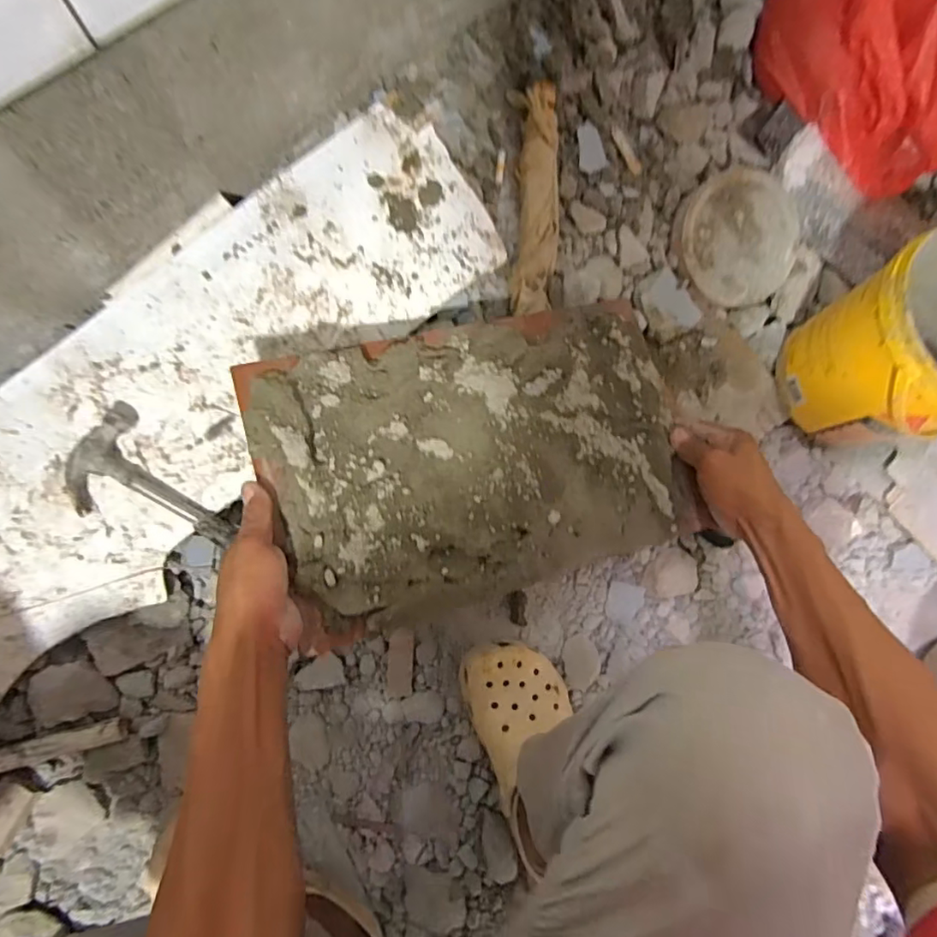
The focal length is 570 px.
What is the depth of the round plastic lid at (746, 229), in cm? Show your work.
Edges: (738, 165), (738, 308)
Real size ≈ 16.8 cm
Size in the image = 308 - 165 = 143 px
Distance = focal length * real size / size in the image = 570 * 16.8 / 143 = 67.0 cm
